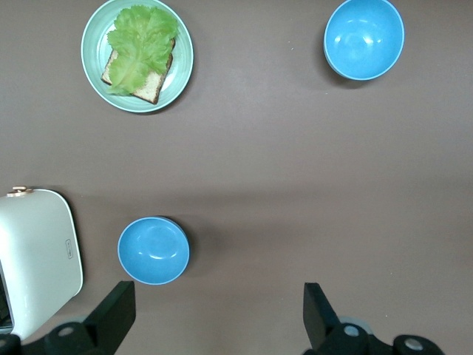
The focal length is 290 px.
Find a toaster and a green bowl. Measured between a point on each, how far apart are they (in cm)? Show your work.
Toaster: at (40, 257), depth ≈ 47.2 cm
Green bowl: at (96, 49), depth ≈ 51.3 cm
Difference across the image ≈ 37.0 cm
Depth difference = 51.3 − 47.2 = 4.1 cm
Total distance = √(difference across the image² + depth difference²) = √(37.0² + 4.1²) = 37.2 cm
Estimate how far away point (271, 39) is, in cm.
52.0
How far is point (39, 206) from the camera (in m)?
0.50
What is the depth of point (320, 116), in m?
0.54
